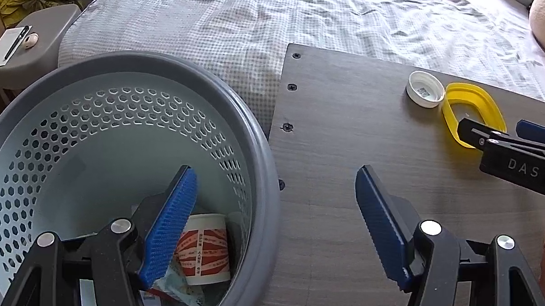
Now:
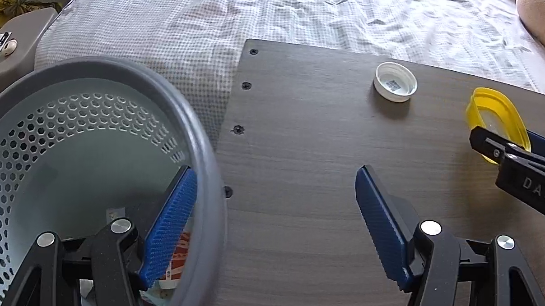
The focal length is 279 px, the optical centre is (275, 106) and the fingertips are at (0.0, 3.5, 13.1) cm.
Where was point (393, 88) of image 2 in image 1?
[424, 95]
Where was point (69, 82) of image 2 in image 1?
[108, 75]
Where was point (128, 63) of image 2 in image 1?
[170, 58]
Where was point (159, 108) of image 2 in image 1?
[205, 102]
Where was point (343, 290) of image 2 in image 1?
[383, 275]
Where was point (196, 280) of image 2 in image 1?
[257, 267]
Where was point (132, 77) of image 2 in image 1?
[176, 70]
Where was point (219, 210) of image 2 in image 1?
[275, 201]
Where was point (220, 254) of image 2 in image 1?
[277, 243]
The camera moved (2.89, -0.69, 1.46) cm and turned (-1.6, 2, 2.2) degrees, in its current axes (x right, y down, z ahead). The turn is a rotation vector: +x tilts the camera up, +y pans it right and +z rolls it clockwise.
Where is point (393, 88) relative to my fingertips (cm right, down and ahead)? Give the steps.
Match in image 1: (424, 95)
Lens distortion: too large to triangulate
Depth by eye ≈ 23.3 cm
Right of the camera ≈ 10.6 cm
Down from the camera ≈ -1.7 cm
Offset = (right, down, depth) − fingertips = (10.6, -1.7, 23.3) − (0.0, 3.5, 13.1) = (10.6, -5.2, 10.2) cm
Would closing now pinch that exact spot? no
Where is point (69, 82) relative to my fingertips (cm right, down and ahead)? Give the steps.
Match in image 1: (108, 75)
Lens distortion: too large to triangulate
Depth by eye ≈ 20.8 cm
Right of the camera ≈ -19.3 cm
Down from the camera ≈ -2.3 cm
Offset = (right, down, depth) − fingertips = (-19.3, -2.3, 20.8) − (0.0, 3.5, 13.1) = (-19.3, -5.8, 7.7) cm
Would closing now pinch that exact spot? no
